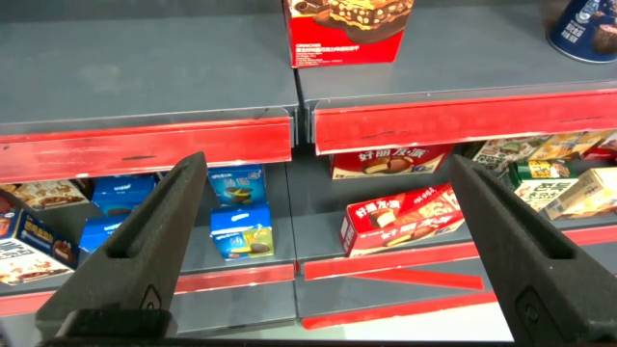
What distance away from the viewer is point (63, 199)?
2.136 ft

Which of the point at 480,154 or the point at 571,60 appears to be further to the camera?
the point at 480,154

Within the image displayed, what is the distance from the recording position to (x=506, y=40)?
0.322 metres

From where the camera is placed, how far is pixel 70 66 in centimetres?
28.6

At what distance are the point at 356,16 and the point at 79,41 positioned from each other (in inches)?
10.54

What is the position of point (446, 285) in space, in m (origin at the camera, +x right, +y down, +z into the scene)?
(0.450, 0.366, 1.011)

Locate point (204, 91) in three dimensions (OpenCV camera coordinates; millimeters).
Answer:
(-89, -71, 273)

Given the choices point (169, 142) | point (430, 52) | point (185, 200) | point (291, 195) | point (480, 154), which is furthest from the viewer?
point (291, 195)

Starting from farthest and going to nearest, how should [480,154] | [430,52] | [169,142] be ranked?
[480,154] → [430,52] → [169,142]

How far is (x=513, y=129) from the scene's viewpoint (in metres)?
0.300

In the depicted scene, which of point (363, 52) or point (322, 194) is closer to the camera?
point (363, 52)

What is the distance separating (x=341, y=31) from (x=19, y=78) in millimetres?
284

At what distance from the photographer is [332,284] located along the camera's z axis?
1003mm

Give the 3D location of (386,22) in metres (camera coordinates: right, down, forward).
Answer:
(0.066, -0.125, 0.262)

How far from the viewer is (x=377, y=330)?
114.1cm

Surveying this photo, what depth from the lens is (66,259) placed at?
22.20 inches

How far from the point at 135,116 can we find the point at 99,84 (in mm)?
57

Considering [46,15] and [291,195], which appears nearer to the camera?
[46,15]

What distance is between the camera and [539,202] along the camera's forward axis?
629 mm

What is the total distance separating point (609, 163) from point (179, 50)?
949mm

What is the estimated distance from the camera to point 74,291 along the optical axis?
2.63 inches

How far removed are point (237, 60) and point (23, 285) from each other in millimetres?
618
